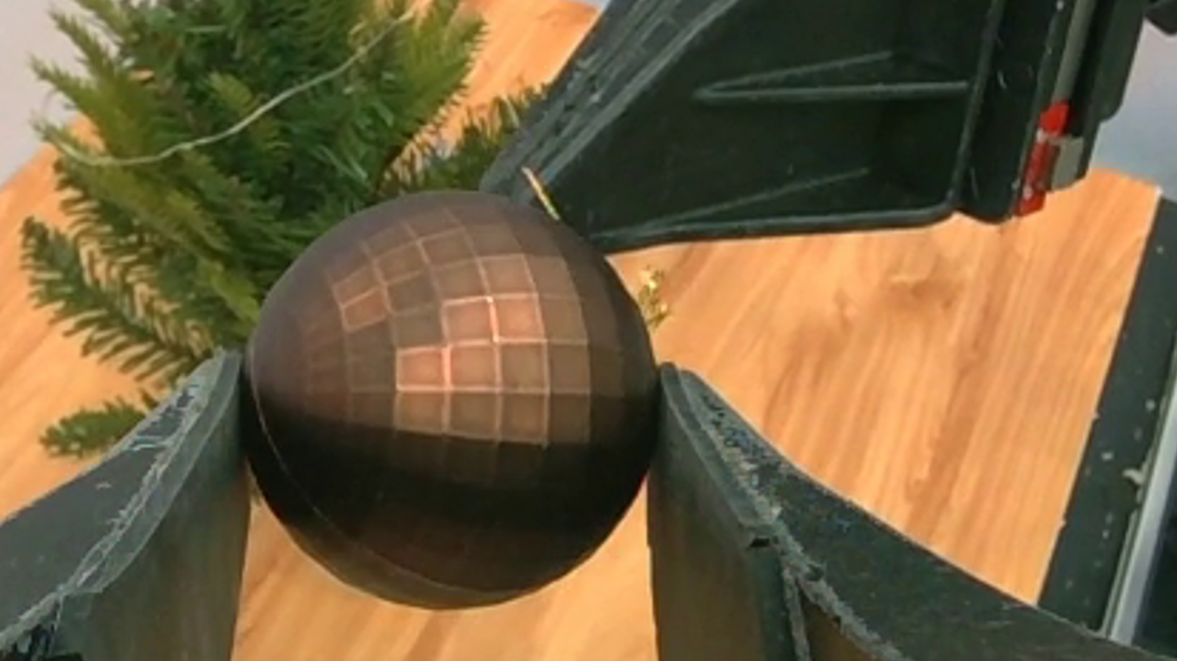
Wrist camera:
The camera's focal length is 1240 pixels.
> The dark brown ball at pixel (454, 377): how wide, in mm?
42 millimeters
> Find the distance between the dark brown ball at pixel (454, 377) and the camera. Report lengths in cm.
12.2 centimeters
